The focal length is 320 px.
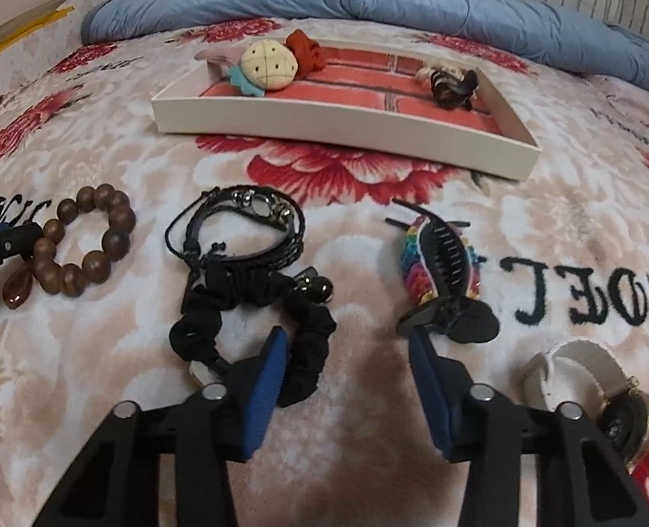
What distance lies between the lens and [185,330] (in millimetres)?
120

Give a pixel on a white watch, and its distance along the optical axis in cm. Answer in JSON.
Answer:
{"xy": [601, 380], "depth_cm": 10.3}

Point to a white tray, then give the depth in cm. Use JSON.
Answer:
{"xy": [346, 123], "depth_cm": 21.4}

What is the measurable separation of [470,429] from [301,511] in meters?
0.07

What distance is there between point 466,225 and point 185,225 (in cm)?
17.6

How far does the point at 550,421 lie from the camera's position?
0.198ft

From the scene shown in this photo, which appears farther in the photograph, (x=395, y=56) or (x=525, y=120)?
(x=395, y=56)

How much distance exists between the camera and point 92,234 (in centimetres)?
17.4

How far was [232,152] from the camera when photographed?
228mm

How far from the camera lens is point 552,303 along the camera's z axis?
14.5 centimetres

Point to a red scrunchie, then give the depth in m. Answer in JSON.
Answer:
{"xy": [307, 47], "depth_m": 0.299}

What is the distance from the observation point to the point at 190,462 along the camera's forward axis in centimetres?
5.3

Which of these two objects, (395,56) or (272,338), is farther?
(395,56)

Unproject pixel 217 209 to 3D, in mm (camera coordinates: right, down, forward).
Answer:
(-66, -33, 184)

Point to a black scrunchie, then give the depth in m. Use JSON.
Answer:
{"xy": [254, 323], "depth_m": 0.139}

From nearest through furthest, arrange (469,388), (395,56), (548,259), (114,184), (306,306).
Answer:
(469,388), (306,306), (548,259), (114,184), (395,56)

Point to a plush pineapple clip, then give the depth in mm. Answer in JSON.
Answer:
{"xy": [269, 66], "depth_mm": 268}

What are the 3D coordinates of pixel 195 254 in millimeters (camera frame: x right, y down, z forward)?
(-67, -4, 153)

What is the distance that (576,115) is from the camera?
0.34 m

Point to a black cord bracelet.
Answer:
[243, 226]

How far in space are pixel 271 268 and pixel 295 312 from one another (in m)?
0.03

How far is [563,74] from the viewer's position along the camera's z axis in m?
0.56

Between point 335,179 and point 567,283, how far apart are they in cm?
16.9
